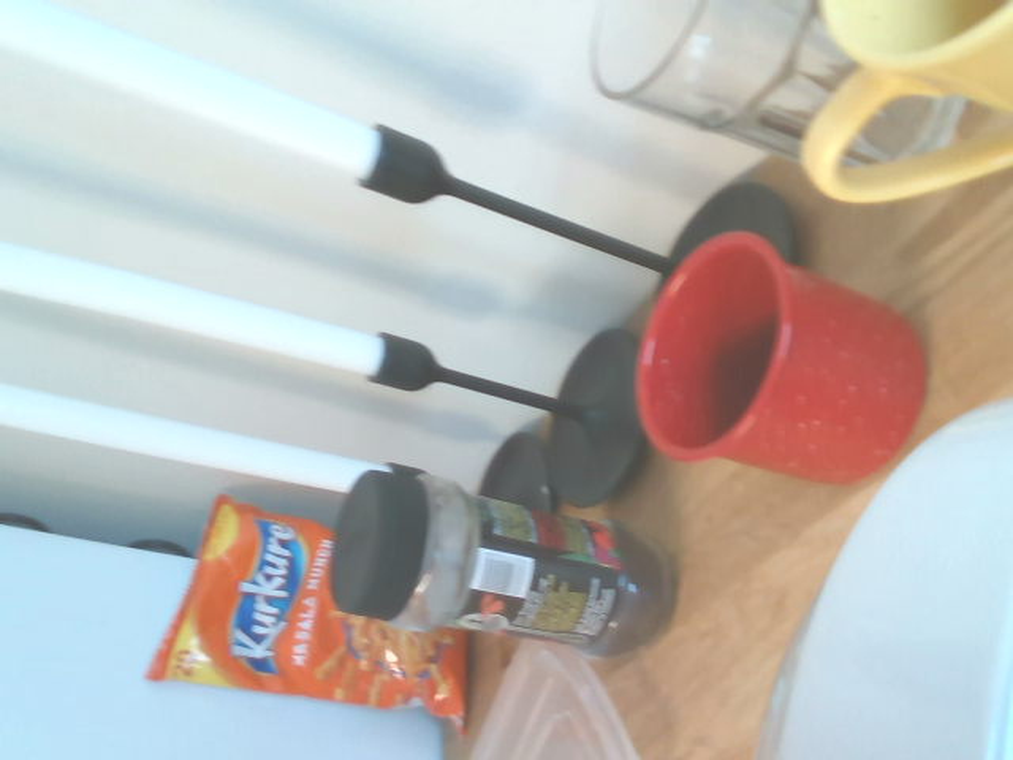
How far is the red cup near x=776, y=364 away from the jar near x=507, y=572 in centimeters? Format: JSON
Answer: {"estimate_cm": 15.8}
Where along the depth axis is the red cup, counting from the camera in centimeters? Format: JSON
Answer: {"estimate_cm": 31.5}
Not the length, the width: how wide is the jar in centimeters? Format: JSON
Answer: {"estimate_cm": 5.5}
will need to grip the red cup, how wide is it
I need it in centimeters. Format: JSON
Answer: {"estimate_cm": 7.0}
